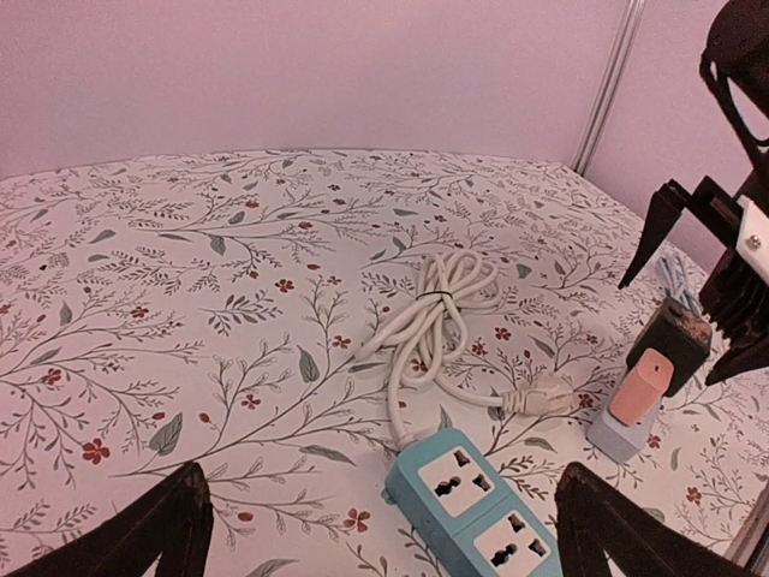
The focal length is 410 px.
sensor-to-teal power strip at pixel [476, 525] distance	18.3cm
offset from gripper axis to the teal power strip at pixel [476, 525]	right: 4.9cm and down: 10.4cm
